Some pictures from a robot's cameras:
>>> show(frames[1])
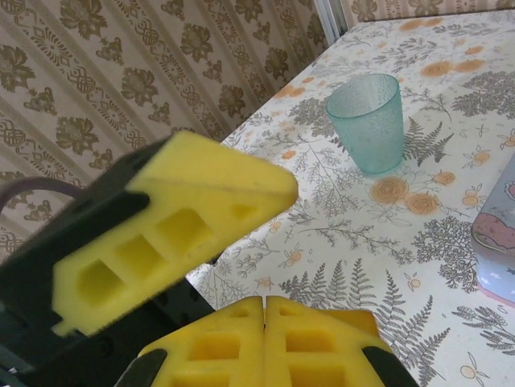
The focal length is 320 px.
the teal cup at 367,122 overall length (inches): 4
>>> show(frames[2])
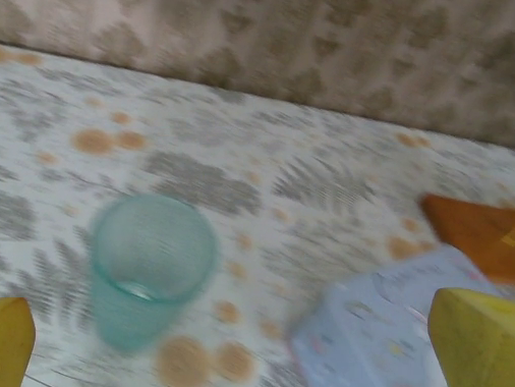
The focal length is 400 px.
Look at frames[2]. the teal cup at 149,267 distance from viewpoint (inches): 11
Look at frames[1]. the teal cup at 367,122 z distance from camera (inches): 12
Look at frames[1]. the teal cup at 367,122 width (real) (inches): 3
